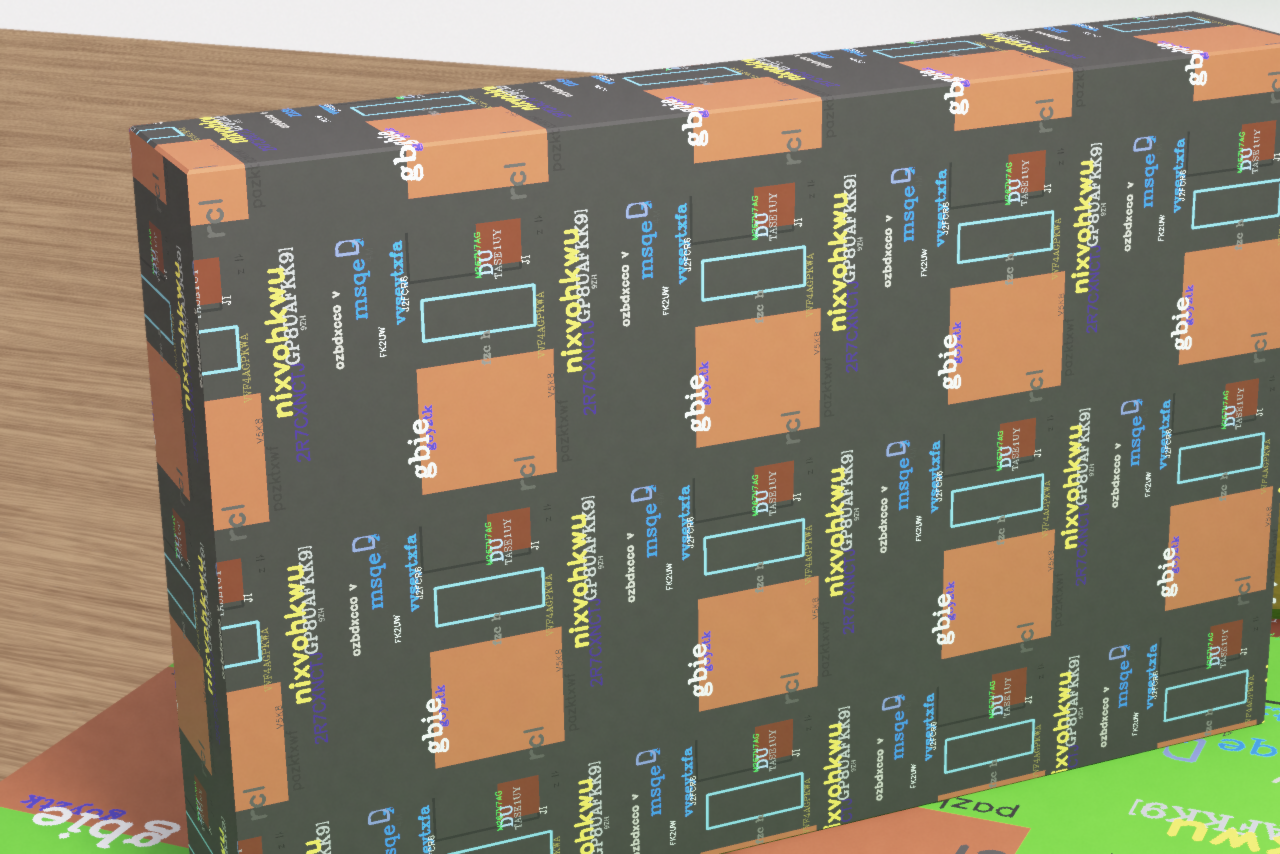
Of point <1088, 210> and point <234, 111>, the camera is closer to point <1088, 210>.
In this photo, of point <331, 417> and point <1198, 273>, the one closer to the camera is point <331, 417>.
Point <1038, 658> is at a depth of 70.2 centimeters.
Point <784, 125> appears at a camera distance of 62.0 centimeters.
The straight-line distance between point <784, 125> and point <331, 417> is 13.0 centimeters.
